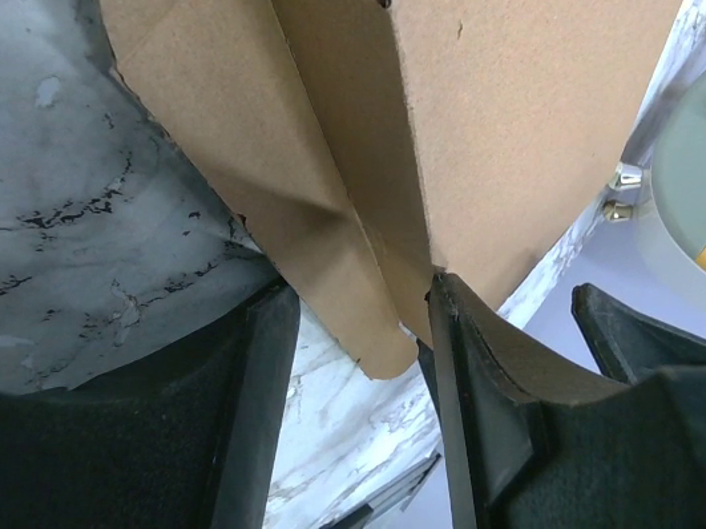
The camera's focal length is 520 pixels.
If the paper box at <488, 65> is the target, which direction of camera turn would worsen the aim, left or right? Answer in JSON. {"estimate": "left"}
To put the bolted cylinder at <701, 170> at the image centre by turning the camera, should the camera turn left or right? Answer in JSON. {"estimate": "right"}
